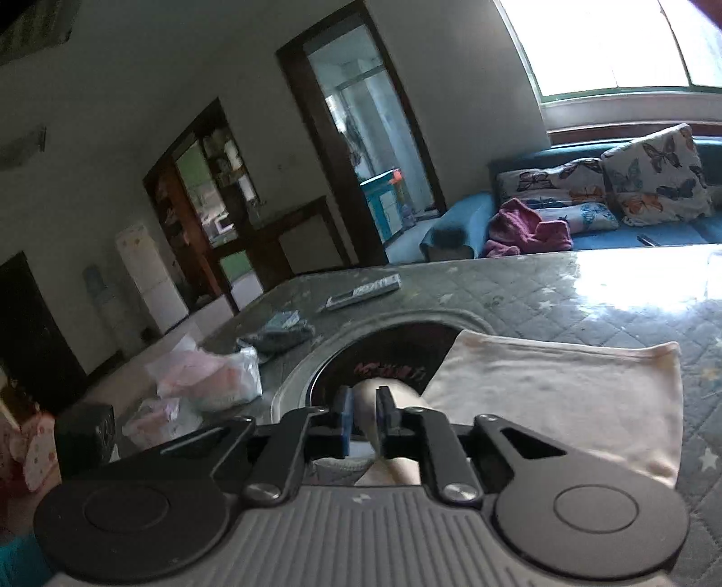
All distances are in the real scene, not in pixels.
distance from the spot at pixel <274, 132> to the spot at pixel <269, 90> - 1 foot
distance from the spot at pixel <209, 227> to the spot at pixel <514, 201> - 13 feet
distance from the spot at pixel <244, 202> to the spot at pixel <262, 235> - 3 feet
